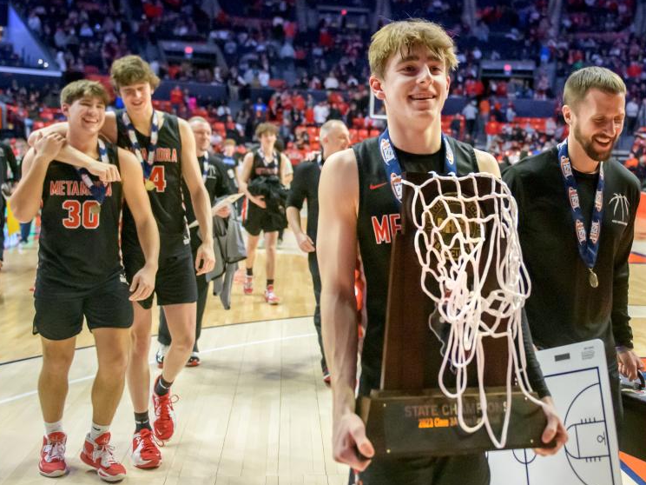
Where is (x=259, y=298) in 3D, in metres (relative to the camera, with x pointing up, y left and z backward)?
(-0.66, 0.75, -8.37)

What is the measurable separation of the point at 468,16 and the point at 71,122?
1241 inches

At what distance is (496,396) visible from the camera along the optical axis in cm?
155

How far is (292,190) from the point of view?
5433mm

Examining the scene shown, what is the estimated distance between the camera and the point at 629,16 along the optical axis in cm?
3095

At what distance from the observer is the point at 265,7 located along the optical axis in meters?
31.2

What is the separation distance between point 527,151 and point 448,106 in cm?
962

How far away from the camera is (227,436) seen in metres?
4.18

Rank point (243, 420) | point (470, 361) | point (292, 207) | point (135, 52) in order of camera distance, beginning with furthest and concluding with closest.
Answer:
point (135, 52), point (292, 207), point (243, 420), point (470, 361)

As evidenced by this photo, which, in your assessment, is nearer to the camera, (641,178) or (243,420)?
(243,420)

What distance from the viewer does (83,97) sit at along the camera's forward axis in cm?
330

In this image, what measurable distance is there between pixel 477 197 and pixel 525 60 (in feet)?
95.6

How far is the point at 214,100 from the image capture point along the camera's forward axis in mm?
24582

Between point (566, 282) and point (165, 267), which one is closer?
point (566, 282)

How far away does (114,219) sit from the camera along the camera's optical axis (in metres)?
3.49

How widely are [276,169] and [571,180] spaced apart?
537 centimetres

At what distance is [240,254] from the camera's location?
6240mm

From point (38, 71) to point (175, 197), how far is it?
2339 centimetres

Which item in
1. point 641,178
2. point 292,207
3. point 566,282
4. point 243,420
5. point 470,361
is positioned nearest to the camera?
point 470,361

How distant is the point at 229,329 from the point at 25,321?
1969 mm

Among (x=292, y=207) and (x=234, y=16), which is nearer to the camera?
(x=292, y=207)

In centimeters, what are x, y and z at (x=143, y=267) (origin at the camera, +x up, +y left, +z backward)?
(-12, 90, -357)

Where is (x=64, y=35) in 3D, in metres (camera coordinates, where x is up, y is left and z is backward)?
(7.83, 9.77, -27.00)
